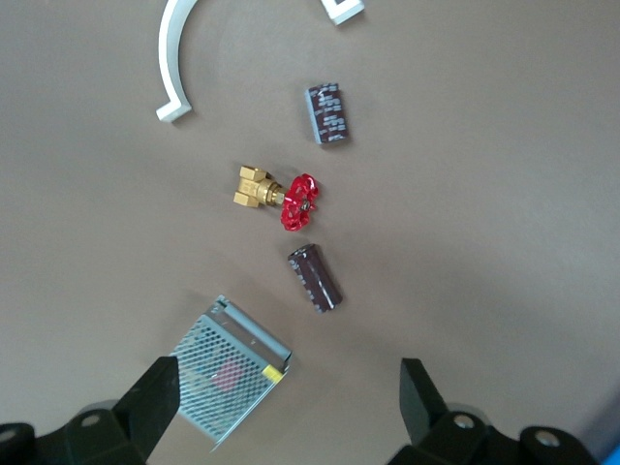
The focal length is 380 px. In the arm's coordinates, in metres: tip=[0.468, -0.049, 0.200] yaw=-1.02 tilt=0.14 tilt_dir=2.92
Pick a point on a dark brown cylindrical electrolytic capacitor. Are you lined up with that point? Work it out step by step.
Dark brown cylindrical electrolytic capacitor: pixel (306, 262)
Where the gripper would land: (321, 265)
Gap right in the picture ≈ -0.013 m
Gap up in the picture ≈ 0.005 m
Picture right, in the arm's axes = (cos(yaw), sin(yaw)) = (cos(-1.02), sin(-1.02)) = (0.523, -0.852)
Picture up, in the arm's axes = (-sin(yaw), cos(yaw)) = (0.852, 0.523)
Move = gap right · picture right + gap up · picture up = -0.013 · (0.523, -0.852) + 0.005 · (0.852, 0.523) = (-0.003, 0.014) m
New position = tip + move = (0.468, -0.049) + (-0.003, 0.014) = (0.465, -0.035) m
Length of the move = √((-0.003)² + 0.014²) = 0.014 m
Lined up (within 0.02 m)? 0.014 < 0.02, so yes
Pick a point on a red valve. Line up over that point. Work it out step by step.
Red valve: pixel (297, 205)
Where the gripper would land: (321, 265)
Gap right in the picture ≈ -0.018 m
Gap up in the picture ≈ 0.059 m
Picture right, in the arm's axes = (cos(yaw), sin(yaw)) = (cos(-1.02), sin(-1.02)) = (0.523, -0.852)
Picture up, in the arm's axes = (-sin(yaw), cos(yaw)) = (0.852, 0.523)
Move = gap right · picture right + gap up · picture up = -0.018 · (0.523, -0.852) + 0.059 · (0.852, 0.523) = (0.041, 0.046) m
New position = tip + move = (0.468, -0.049) + (0.041, 0.046) = (0.509, -0.003) m
Length of the move = √(0.041² + 0.046²) = 0.062 m
Already lined up (within 0.02 m)? 0.062 ≥ 0.02, so no
